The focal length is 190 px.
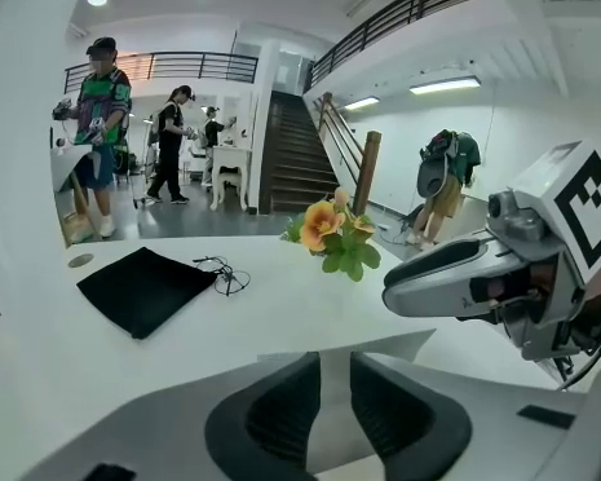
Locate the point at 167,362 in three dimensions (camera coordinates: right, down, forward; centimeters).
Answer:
(-13.6, 11.6, 15.8)

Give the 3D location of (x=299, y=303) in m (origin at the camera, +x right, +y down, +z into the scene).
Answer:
(-0.003, 0.088, 0.267)

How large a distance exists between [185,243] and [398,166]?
3.805 m

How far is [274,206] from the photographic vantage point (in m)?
2.512

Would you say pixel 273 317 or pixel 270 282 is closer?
pixel 273 317

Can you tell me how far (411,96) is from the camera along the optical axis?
2846mm

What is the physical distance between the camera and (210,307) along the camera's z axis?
0.240 metres

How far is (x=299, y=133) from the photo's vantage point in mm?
3697

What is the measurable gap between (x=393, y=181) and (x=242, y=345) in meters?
3.912

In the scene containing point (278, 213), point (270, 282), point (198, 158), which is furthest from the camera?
point (198, 158)

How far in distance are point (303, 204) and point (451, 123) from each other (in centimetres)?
264.2

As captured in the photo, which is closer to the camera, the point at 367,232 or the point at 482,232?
the point at 482,232

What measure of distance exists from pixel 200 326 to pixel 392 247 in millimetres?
2030

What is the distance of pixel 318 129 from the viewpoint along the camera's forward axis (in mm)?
3898

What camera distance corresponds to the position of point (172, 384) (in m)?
0.139

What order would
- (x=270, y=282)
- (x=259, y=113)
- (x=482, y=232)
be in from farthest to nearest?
(x=259, y=113) > (x=270, y=282) > (x=482, y=232)

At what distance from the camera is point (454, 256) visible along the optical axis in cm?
14.6

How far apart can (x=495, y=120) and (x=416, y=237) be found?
2.027 metres

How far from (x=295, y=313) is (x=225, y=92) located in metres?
6.304

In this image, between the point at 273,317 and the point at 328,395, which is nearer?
the point at 328,395

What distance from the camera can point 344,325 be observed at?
232mm

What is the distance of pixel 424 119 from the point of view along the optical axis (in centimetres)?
268.0

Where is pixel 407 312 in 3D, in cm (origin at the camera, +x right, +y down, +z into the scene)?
(7.9, 5.3, 12.5)
